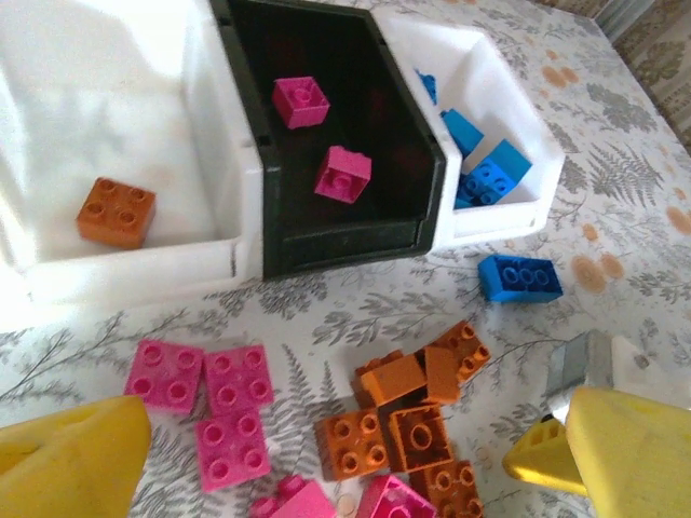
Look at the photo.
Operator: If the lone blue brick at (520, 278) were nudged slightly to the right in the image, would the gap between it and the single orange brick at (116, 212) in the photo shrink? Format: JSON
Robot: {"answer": "no"}
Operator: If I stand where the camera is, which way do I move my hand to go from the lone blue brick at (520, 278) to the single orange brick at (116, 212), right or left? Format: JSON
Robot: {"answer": "left"}
